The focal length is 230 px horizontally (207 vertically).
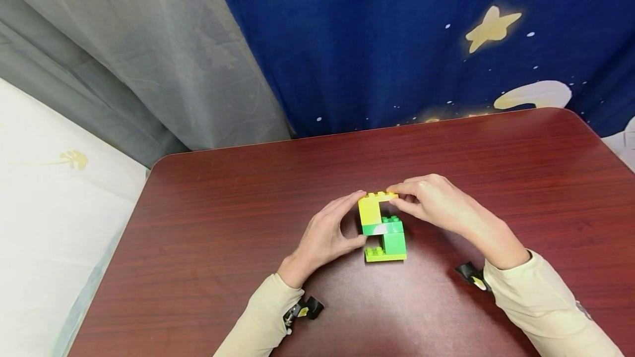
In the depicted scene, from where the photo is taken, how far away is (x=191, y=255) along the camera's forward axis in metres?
0.45

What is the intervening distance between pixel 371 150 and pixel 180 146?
53.0 cm

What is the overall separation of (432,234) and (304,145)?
13.62 inches

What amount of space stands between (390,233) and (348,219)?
8.8 centimetres

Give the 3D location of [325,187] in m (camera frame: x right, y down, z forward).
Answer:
(0.004, 0.022, 0.491)

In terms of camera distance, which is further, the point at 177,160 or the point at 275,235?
the point at 177,160

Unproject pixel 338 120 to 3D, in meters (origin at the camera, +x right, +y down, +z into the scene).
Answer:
(0.034, -0.147, 0.536)

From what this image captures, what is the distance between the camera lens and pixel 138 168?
23.78 inches

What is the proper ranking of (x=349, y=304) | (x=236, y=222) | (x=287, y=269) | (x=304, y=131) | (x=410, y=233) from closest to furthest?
(x=287, y=269) < (x=349, y=304) < (x=410, y=233) < (x=236, y=222) < (x=304, y=131)

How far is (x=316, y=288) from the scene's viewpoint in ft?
1.27

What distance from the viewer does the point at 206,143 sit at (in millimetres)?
606

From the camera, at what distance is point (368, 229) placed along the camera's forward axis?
373mm

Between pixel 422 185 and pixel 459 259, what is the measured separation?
0.597ft

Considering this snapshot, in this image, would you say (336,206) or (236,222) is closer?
(336,206)

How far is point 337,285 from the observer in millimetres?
382

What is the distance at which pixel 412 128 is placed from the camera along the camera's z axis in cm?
55.3

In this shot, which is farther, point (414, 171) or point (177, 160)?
point (177, 160)

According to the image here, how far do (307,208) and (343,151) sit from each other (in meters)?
0.17

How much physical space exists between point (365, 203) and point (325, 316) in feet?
0.67

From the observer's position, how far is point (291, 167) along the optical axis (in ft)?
1.75

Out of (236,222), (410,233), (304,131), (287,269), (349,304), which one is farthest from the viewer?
(304,131)

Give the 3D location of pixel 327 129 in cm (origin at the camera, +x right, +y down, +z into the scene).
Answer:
(0.9, -13.0, 56.6)

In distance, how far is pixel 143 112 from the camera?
22.66 inches
